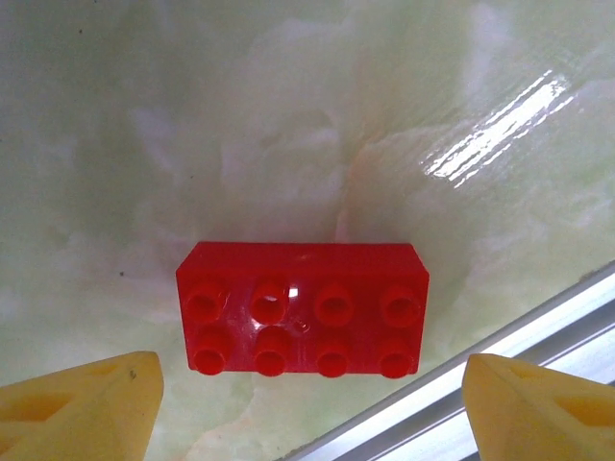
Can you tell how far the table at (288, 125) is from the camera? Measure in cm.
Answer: 10.0 cm.
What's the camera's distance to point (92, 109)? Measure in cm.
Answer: Somewhere near 10.0 cm.
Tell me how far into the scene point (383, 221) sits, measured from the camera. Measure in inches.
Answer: 4.3 in, roughly.
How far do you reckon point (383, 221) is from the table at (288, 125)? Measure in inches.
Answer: approx 1.5 in
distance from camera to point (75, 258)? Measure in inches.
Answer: Depth: 4.5 in.
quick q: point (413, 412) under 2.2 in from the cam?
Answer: no
